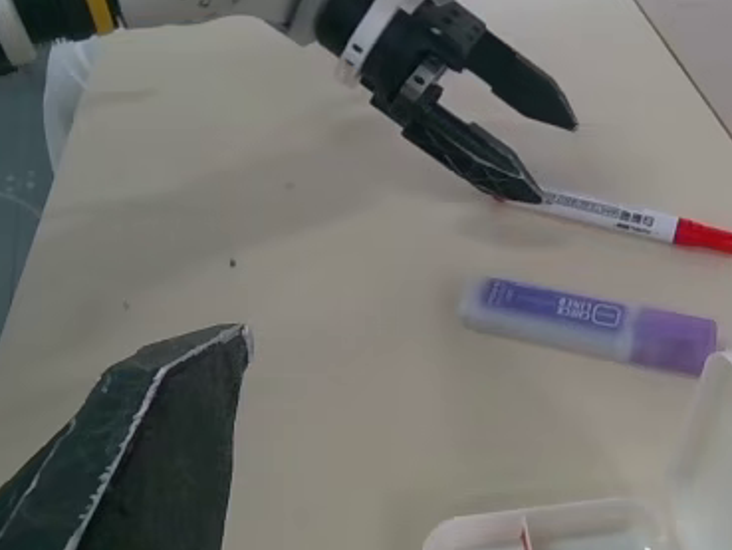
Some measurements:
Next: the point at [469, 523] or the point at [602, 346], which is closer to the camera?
the point at [469, 523]
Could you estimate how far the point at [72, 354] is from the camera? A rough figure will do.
14 in
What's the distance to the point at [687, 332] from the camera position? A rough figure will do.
13 in
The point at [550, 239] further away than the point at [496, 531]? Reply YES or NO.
YES
